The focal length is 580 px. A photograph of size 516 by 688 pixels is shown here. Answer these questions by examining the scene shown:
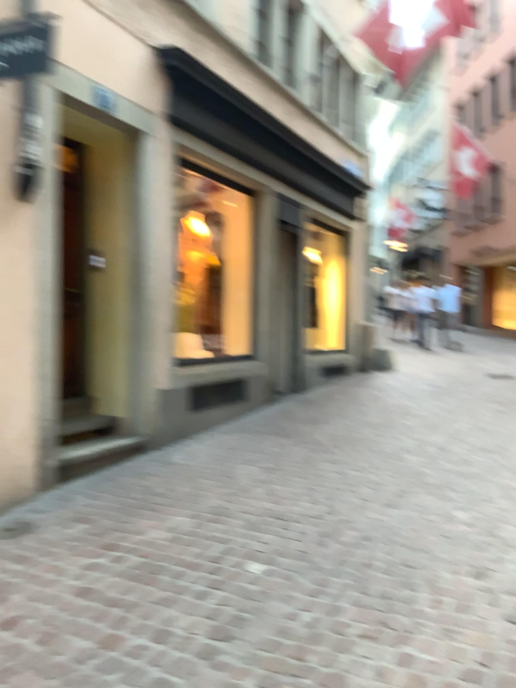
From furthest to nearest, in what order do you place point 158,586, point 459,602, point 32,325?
point 32,325 > point 158,586 > point 459,602

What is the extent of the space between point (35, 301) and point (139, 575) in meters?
2.12

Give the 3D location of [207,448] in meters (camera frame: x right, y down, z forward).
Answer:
(-0.42, 0.94, 4.82)

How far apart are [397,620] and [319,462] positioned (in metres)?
2.12

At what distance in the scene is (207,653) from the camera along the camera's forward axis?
82.0 inches

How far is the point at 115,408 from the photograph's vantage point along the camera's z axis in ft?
16.1

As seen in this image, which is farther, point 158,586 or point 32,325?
point 32,325

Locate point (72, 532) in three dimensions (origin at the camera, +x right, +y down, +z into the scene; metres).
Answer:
(-1.02, 1.08, 3.18)

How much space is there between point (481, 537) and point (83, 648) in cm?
196

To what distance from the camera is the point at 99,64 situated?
455 centimetres

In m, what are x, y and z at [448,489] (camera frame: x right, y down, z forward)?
(1.22, 0.97, 3.66)

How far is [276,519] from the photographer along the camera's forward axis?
328 centimetres

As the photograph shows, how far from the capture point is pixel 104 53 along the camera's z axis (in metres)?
4.61

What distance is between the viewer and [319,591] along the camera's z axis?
8.10 ft

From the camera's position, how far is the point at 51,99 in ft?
13.6

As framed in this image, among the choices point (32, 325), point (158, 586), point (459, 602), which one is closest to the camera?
point (459, 602)

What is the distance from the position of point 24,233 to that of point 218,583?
259 centimetres

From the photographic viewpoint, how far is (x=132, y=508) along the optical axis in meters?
3.51

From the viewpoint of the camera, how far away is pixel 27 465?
154 inches

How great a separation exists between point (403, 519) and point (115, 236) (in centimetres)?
322

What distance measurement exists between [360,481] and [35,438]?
224cm

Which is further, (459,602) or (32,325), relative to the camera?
(32,325)
